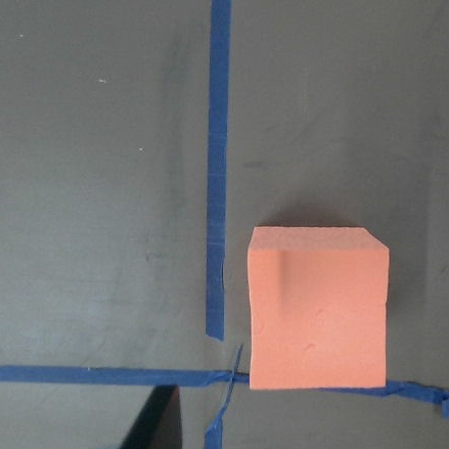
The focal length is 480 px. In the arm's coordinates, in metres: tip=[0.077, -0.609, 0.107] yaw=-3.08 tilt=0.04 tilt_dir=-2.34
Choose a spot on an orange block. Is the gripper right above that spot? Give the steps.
Orange block: pixel (317, 279)
Where the gripper would land: (312, 350)
Gap right in the image ~ 0.003 m
Gap up in the image ~ 0.031 m
Image right, in the arm's axes = (cos(yaw), sin(yaw)) = (cos(-3.08), sin(-3.08)) = (-0.998, -0.062)
Image up, in the arm's axes = (-sin(yaw), cos(yaw)) = (0.062, -0.998)
Move = gap right * image right + gap up * image up = 0.003 * (-0.998, -0.062) + 0.031 * (0.062, -0.998) = (-0.001, -0.031) m
Target = tip + move = (0.077, -0.609) + (-0.001, -0.031) = (0.076, -0.640) m
Length of the move = sqrt((-0.001)**2 + (-0.031)**2) = 0.031 m
Lined up (within 0.02 m)? 0.031 >= 0.02, so no
